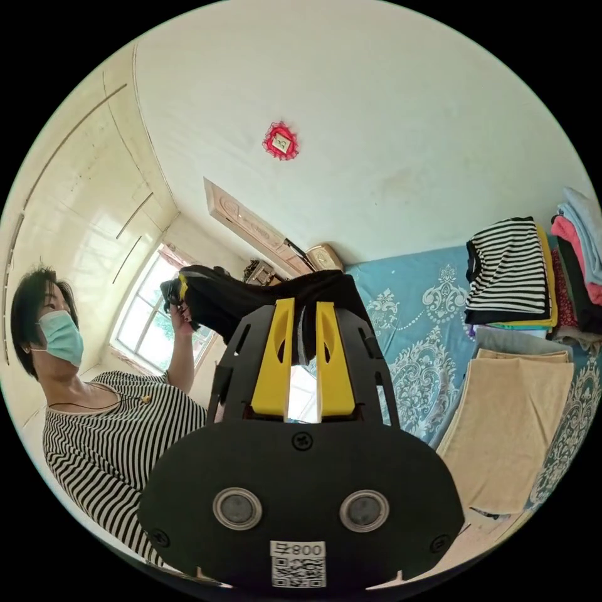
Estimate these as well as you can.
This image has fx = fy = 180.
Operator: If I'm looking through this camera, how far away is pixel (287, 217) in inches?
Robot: 60.1 inches
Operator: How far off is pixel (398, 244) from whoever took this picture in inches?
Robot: 40.8 inches
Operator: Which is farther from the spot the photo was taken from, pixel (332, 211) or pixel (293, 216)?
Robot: pixel (293, 216)
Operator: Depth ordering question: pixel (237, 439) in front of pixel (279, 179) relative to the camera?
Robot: yep
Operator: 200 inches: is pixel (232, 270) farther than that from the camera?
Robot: nope
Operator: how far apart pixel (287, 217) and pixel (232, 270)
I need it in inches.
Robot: 95.0 inches
